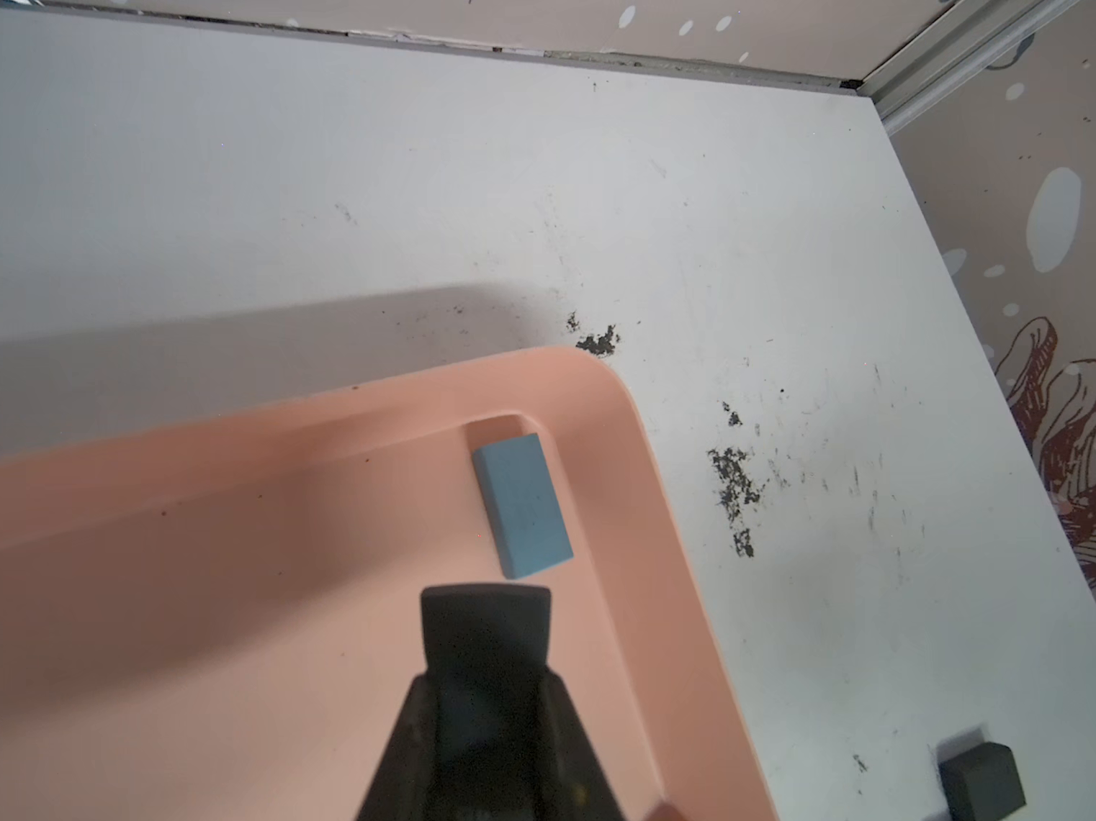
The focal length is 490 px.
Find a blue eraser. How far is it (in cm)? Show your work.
Location: (532, 547)
Opposite edges: (488, 516), (556, 496)
Span in pixels = sqrt((556 - 488)^2 + (516 - 496)^2) = 71 px
Actual span ≈ 2.6 cm
Distance from the camera = focal length * actual span / span in pixels = 490 * 2.6 / 71 = 17.9 cm
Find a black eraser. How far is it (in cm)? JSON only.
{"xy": [984, 789], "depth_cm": 22.7}
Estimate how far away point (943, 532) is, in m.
0.278
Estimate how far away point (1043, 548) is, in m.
0.315
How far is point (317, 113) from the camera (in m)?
0.190
